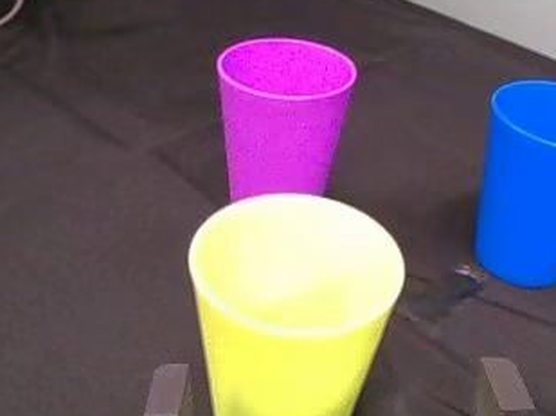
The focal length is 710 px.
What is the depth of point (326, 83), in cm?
35.0
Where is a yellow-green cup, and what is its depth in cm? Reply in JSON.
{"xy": [295, 274], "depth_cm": 24.6}
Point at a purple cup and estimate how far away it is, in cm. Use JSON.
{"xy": [308, 80], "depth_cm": 35.6}
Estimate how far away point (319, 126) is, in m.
0.311
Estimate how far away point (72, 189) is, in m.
0.367
